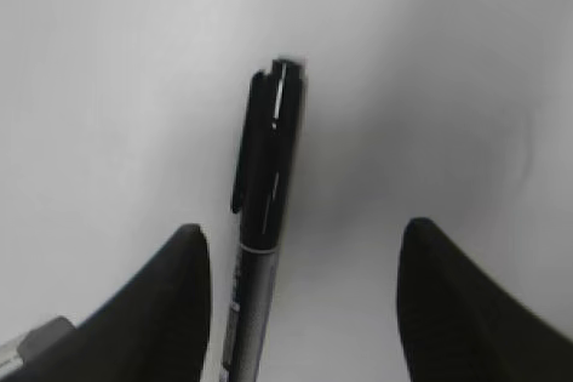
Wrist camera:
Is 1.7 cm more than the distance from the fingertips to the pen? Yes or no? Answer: no
